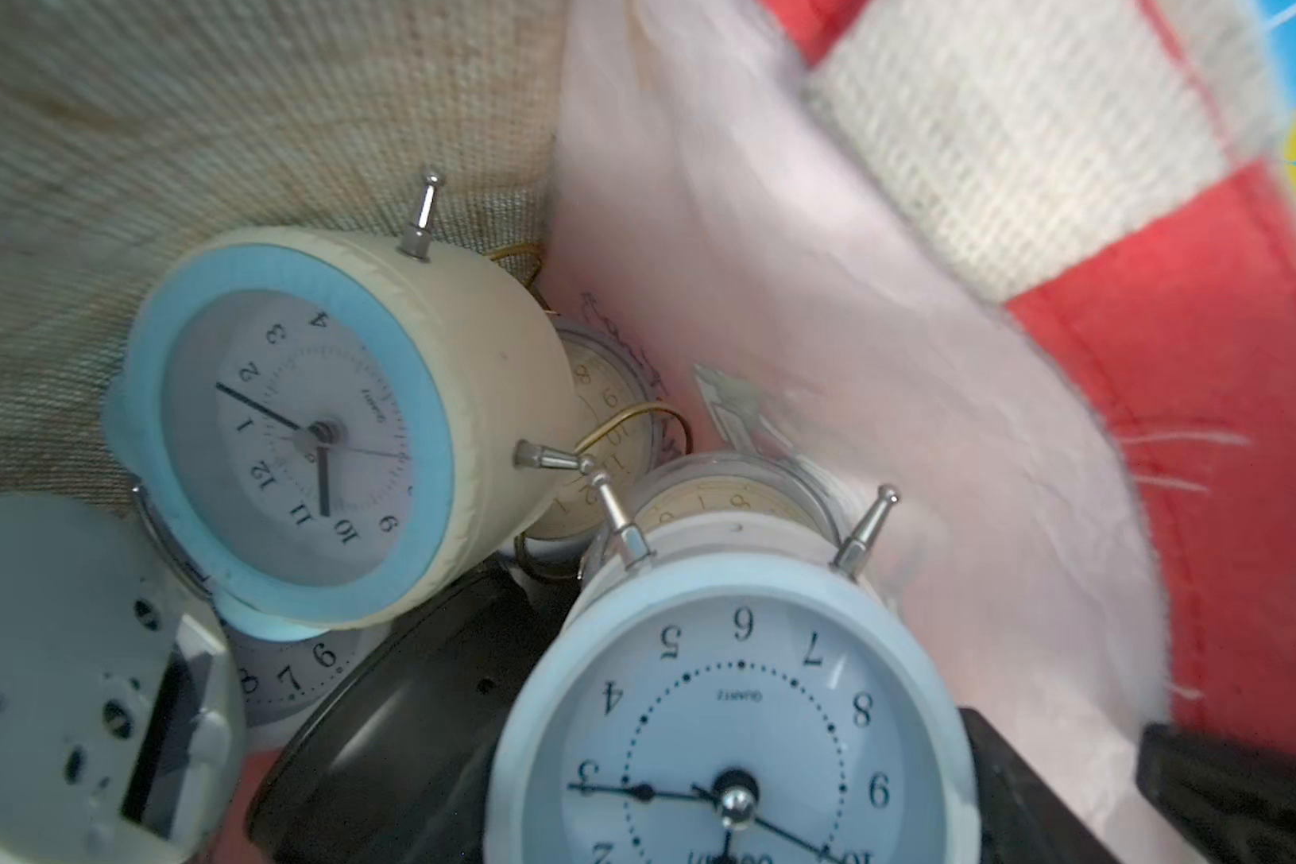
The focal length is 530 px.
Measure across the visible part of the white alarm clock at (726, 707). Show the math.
True size ≈ 6.9 cm
Edges: (513, 707), (954, 707)
Size in pixels = 954 − 513 = 441 px
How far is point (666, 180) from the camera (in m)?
0.107
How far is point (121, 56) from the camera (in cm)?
6.9
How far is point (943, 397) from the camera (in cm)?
10.1
